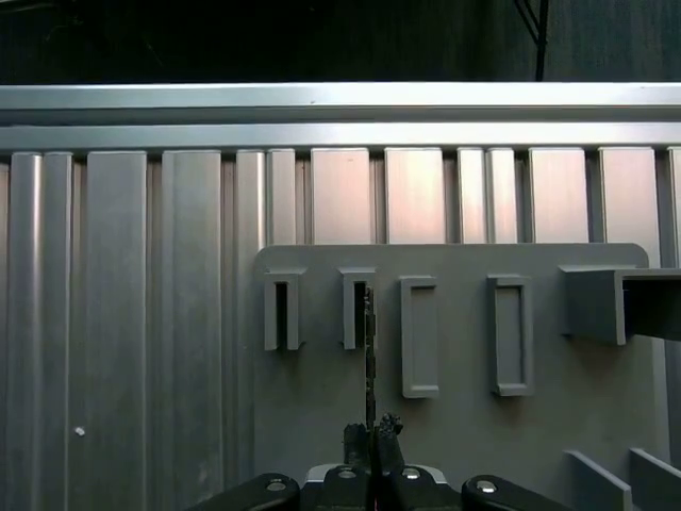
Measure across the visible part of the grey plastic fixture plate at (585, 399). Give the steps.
Physical span ~ 20.9 cm
Edges: (252, 373), (652, 373)
Span in the image = 652 - 252 = 400 px
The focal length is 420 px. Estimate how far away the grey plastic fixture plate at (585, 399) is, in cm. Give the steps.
Depth = focal length * physical span / span in the image = 420 * 20.9 / 400 = 21.9 cm
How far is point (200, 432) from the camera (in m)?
0.22
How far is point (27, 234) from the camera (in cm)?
22.0
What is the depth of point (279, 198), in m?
0.23
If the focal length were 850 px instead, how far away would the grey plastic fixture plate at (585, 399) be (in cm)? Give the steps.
Depth = focal length * physical span / span in the image = 850 * 20.9 / 400 = 44.4 cm
